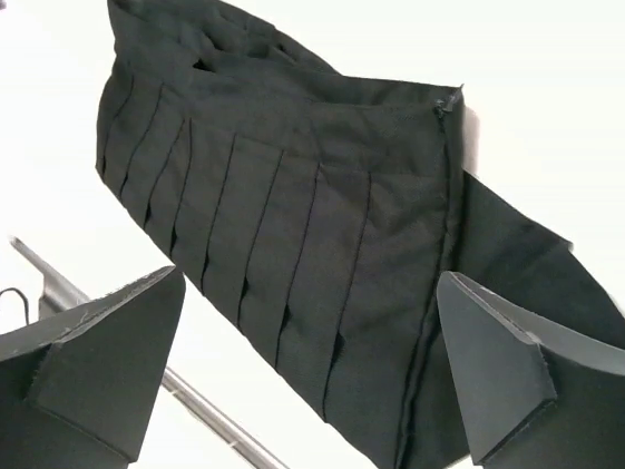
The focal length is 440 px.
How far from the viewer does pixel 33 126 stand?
62.6cm

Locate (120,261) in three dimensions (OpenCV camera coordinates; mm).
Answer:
(-212, 30, 488)

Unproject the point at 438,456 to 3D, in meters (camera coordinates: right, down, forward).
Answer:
(0.067, 0.118, 0.228)

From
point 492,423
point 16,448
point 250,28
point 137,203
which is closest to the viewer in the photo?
point 16,448

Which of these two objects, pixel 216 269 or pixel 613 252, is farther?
pixel 216 269

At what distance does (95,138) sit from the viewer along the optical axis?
19.96 inches

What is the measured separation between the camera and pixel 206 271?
13.26 inches

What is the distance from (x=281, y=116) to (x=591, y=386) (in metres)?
0.242

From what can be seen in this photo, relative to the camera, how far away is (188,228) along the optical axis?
0.347 metres

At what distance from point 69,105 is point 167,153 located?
0.272 metres

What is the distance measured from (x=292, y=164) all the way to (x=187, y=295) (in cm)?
19.7

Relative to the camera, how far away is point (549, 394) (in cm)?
7.6

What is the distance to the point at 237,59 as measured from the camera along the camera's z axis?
303 millimetres

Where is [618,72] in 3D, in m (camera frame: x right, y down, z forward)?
(0.130, -0.068, 0.178)

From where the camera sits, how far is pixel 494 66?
0.695 feet

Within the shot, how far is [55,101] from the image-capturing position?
574 mm

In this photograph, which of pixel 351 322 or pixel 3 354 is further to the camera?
pixel 351 322

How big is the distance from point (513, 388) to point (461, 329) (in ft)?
0.112

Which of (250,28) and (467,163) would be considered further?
(250,28)

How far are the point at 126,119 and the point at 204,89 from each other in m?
0.126

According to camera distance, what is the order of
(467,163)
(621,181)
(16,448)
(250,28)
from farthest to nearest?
(250,28), (467,163), (621,181), (16,448)

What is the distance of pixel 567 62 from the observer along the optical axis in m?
0.190

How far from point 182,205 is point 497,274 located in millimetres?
245
